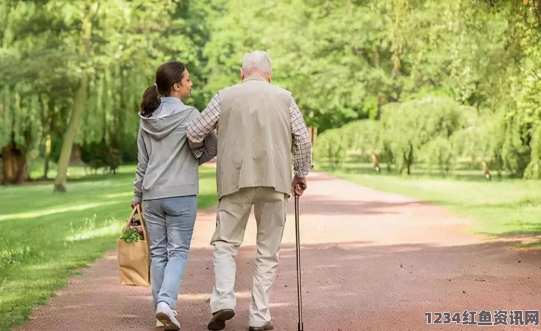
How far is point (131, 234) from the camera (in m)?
7.17
